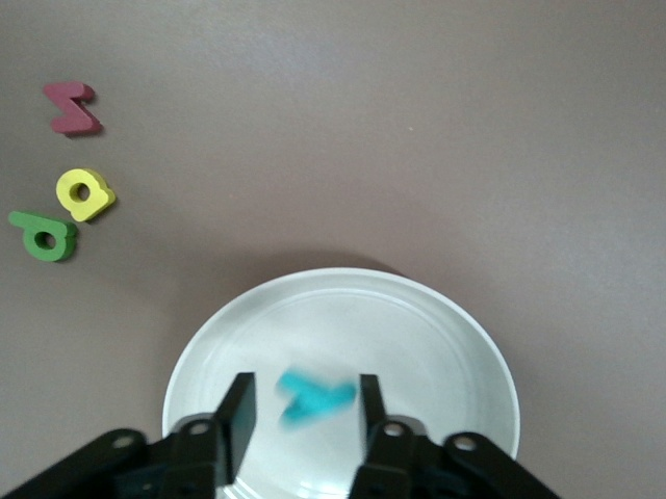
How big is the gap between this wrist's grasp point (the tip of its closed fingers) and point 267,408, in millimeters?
91

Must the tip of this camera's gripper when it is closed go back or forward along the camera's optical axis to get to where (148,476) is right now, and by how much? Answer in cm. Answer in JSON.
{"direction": "back", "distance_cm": 6.0}

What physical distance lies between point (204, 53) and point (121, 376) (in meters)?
0.194

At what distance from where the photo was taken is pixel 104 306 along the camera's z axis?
23.6 centimetres

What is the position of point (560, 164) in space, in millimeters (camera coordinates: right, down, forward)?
(123, -47, 219)

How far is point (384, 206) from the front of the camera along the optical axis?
224 mm

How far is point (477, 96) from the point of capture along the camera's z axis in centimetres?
21.2

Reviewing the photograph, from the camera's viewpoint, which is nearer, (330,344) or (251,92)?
(251,92)

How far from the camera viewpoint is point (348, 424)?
245 millimetres

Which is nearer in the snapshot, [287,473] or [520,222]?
[520,222]

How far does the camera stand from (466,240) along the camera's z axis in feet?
0.746

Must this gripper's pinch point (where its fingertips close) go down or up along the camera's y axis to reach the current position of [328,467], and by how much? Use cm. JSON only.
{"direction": "down", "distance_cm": 7.6}

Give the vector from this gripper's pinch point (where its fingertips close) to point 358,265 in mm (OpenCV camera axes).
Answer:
(24, -52, 67)

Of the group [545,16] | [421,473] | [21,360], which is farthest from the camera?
[21,360]

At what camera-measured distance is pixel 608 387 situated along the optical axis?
0.244 m

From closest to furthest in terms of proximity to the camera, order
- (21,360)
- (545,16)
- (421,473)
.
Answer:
(421,473) < (545,16) < (21,360)

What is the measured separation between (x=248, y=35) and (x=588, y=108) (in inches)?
7.24

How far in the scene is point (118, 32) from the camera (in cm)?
20.7

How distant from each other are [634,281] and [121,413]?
31.9 cm

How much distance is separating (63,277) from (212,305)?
8.9cm

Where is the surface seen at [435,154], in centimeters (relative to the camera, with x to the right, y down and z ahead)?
(5.4, -5.3, 21.8)

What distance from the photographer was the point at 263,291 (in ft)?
0.717

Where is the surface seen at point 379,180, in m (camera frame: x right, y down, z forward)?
(0.024, -0.039, 0.221)

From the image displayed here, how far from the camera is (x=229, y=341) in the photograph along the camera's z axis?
0.230 m

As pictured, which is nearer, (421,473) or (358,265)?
(421,473)

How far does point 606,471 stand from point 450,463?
225 mm

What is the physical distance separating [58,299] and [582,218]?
30.6 centimetres
